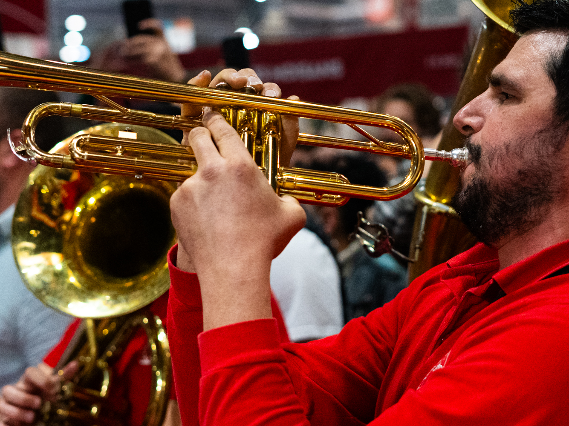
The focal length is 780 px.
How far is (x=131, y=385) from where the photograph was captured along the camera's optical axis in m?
2.21

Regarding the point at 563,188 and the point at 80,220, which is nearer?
the point at 563,188

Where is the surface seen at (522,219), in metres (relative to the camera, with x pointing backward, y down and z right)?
(-1.46, 0.01, 0.45)

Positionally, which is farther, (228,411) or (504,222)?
(504,222)

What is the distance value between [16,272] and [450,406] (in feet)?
6.35

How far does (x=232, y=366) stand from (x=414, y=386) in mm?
407

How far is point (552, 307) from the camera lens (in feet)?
3.91

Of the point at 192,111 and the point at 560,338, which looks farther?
the point at 192,111

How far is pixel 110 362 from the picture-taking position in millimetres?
2218

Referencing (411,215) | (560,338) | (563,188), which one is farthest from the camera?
(411,215)

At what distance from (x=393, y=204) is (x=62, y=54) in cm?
1210

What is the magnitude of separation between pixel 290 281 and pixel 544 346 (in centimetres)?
155

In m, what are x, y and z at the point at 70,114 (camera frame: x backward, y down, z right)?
(-1.61, -0.20, -0.44)

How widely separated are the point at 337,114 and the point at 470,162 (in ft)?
0.95

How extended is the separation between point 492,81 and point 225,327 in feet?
2.35

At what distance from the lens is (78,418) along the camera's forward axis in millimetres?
2168

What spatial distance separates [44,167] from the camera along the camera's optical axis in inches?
83.0

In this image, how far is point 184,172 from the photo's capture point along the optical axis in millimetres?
1624

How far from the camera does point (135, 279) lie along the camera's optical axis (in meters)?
2.11

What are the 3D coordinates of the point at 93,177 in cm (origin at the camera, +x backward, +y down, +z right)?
(-215, -10, -52)

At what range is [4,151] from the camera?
2.97 metres

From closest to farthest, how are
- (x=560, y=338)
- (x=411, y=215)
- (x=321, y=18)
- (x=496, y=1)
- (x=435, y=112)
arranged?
(x=560, y=338)
(x=496, y=1)
(x=411, y=215)
(x=435, y=112)
(x=321, y=18)

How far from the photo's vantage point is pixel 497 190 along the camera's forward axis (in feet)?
4.78
